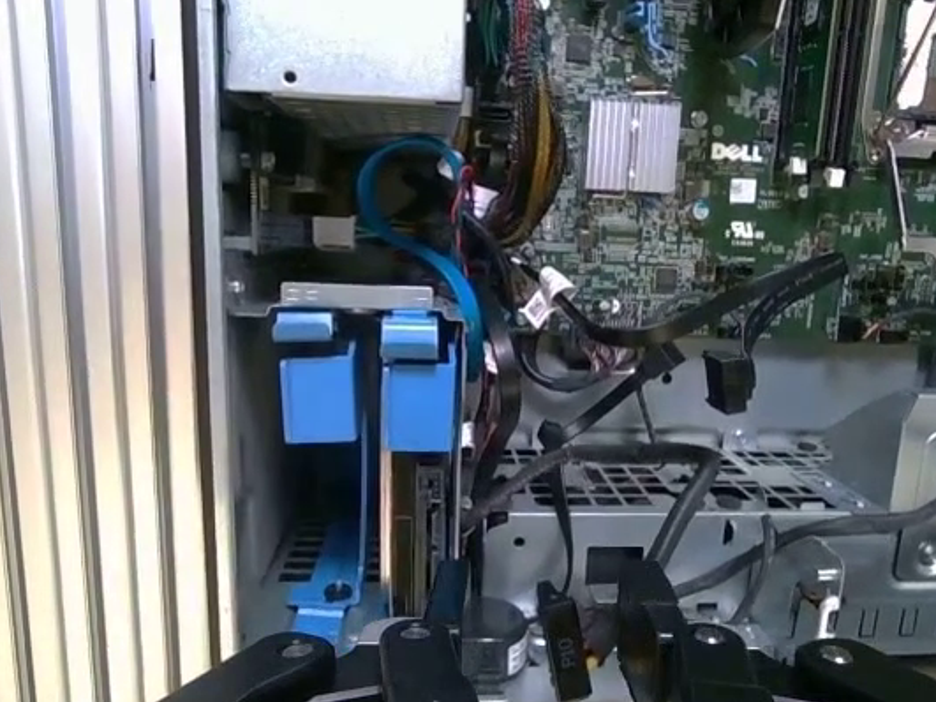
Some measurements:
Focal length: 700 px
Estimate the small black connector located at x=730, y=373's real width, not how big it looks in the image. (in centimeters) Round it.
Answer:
1 centimeter
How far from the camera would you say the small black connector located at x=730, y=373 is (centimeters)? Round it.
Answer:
17 centimeters
